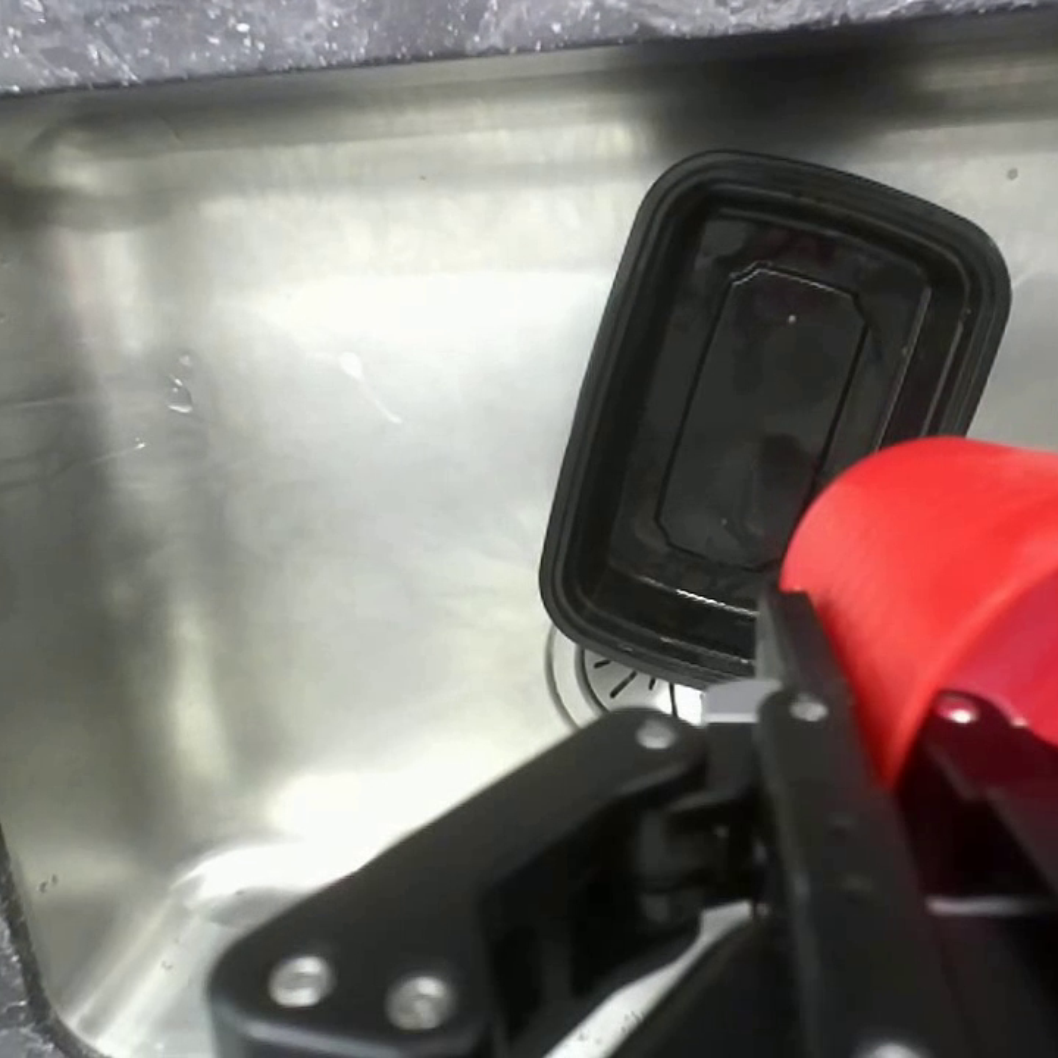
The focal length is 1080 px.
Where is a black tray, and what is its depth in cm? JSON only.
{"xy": [807, 299], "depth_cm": 47.3}
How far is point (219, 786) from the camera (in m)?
0.58
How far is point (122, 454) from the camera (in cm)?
52.6
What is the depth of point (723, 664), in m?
0.49
